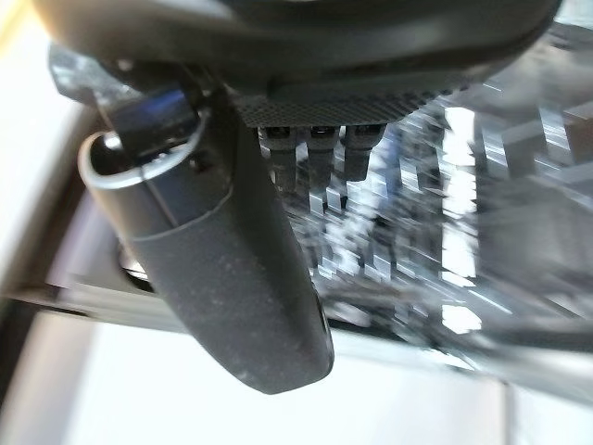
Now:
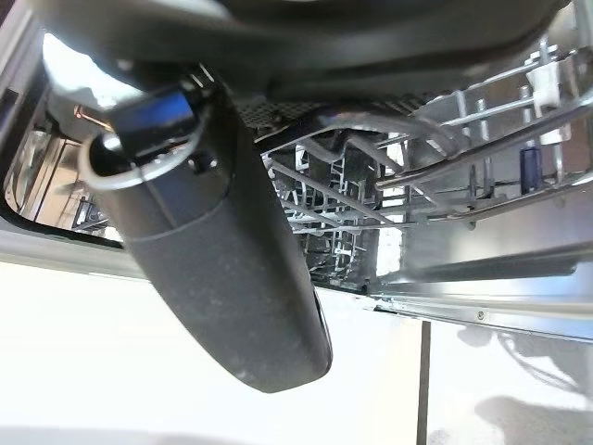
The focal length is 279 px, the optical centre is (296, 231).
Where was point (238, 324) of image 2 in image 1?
on the gripper
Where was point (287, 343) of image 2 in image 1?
on the gripper
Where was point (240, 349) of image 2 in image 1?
on the gripper
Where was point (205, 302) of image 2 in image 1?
on the gripper
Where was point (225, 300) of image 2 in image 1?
on the gripper
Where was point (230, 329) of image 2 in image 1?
on the gripper
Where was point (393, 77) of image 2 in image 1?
on the gripper
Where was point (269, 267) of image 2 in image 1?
on the gripper
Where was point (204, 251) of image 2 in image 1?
on the gripper
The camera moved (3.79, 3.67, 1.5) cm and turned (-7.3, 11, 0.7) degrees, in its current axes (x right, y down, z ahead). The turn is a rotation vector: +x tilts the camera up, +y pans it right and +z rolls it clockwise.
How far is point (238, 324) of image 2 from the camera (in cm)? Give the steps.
Same point in image 1: it moves with the camera, so can't triangulate
Estimated depth ≈ 6.8 cm
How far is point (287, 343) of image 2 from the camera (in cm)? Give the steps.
Same point in image 1: it moves with the camera, so can't triangulate
Estimated depth ≈ 7.5 cm
